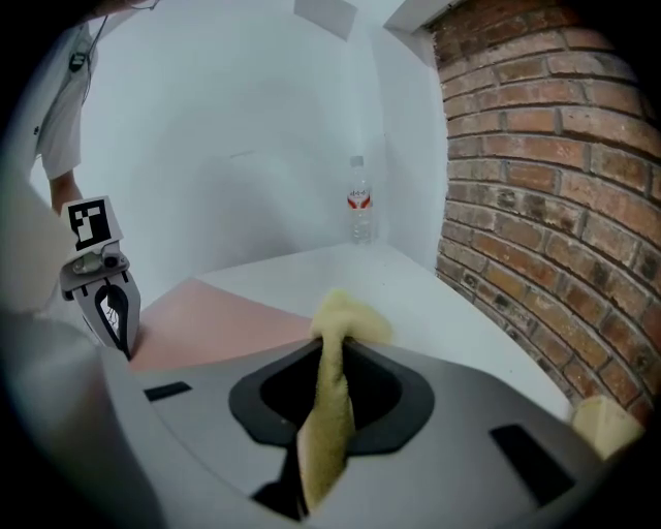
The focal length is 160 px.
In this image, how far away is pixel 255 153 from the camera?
38.1 centimetres

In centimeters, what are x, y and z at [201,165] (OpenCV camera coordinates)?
(-41.8, -30.9, 35.4)

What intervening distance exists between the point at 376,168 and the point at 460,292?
0.438 m

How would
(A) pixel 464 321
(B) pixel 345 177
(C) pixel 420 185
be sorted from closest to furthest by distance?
(A) pixel 464 321, (C) pixel 420 185, (B) pixel 345 177

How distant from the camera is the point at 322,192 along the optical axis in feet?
1.550

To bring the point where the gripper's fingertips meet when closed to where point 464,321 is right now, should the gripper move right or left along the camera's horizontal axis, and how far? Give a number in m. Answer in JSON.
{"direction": "right", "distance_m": 0.187}

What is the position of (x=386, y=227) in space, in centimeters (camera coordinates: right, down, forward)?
(14.7, -10.5, 43.1)

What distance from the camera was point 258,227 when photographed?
1.572ft

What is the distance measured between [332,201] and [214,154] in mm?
409

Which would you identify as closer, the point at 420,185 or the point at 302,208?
the point at 420,185

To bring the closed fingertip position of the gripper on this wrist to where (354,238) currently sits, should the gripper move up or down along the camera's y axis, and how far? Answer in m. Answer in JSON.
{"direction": "up", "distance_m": 0.124}

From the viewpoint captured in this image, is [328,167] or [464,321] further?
[328,167]

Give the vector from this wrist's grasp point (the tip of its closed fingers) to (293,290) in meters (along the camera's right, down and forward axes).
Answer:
(-0.073, -0.003, 0.186)

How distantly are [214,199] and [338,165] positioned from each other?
40.8 cm

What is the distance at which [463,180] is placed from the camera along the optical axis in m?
0.317

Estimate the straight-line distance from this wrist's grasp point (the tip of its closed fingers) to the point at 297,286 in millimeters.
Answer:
209

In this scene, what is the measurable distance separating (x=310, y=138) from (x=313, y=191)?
164 millimetres

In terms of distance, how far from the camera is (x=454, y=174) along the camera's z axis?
13.22 inches

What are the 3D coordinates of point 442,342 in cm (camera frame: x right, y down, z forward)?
(13.2, 9.6, 16.0)

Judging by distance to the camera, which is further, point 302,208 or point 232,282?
point 302,208

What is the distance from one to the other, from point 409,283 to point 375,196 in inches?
9.62

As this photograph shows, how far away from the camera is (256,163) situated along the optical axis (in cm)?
39.4

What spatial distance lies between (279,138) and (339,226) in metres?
0.339

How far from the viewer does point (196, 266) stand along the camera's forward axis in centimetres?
47.3

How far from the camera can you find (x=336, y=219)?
1.704 ft

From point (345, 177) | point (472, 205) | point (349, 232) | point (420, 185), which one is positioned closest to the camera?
point (472, 205)

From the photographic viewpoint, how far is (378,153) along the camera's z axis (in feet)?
1.117
